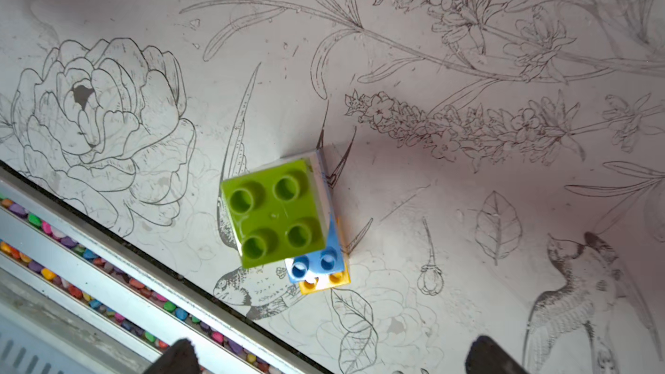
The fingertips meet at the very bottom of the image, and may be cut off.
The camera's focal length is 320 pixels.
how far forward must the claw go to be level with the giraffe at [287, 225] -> 3.0 cm ahead.
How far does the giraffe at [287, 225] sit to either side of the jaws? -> 1.7 cm left.
